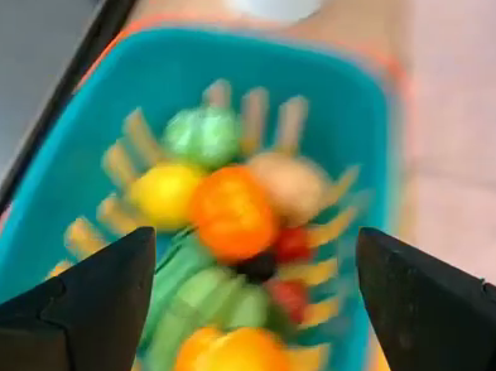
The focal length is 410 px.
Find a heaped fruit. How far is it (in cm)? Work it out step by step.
Pixel: (230, 216)
Edge pixels: (206, 179), (260, 252)
Apparent size = √((260 − 206)² + (252 − 179)²) = 91 px
True size ≈ 4.9 cm
Depth = focal length × true size / apparent size = 410 × 4.9 / 91 = 22.1 cm
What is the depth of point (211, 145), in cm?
26.2
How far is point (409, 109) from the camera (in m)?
0.32
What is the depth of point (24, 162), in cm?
29.5
